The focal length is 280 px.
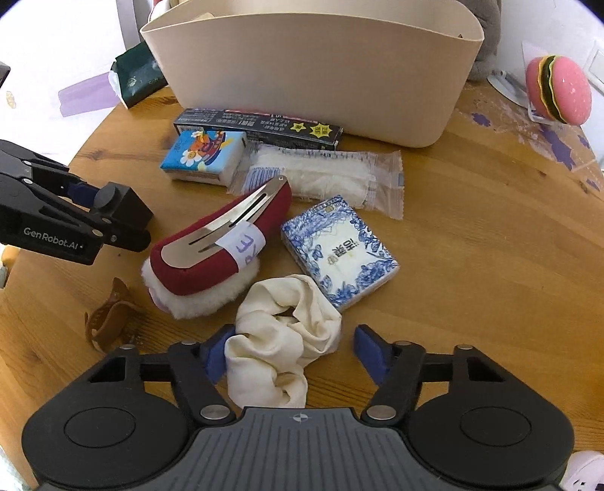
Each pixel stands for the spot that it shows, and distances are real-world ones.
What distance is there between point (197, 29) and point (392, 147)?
18.0cm

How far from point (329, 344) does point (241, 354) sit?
41 millimetres

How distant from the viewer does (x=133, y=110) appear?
28.9 cm

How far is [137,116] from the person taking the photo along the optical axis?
28.0cm

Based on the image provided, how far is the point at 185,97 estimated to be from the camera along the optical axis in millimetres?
221

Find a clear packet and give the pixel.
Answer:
(321, 174)

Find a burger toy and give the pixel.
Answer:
(559, 91)

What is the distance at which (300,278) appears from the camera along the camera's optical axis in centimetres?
15.0

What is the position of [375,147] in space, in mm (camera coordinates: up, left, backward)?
(93, -65, -216)

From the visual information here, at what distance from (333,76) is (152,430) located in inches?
7.94

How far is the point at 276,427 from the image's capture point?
0.052 metres

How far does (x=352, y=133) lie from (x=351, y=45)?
0.089 m

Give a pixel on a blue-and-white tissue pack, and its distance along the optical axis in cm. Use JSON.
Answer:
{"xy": [340, 249], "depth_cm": 17.0}

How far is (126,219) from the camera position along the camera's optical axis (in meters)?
0.184

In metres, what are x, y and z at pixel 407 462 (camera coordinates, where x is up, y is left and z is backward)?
(-0.037, -0.020, -0.040)

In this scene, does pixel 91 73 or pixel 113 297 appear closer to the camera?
pixel 113 297

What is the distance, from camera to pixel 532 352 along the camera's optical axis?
0.477ft

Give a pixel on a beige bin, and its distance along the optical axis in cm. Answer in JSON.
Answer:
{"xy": [321, 76], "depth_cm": 16.3}

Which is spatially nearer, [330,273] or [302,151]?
[330,273]

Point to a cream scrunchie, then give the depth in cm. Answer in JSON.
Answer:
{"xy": [283, 340], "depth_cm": 12.2}

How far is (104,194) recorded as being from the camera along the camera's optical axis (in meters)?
0.176

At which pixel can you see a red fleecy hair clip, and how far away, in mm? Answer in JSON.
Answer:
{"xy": [215, 249], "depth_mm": 150}
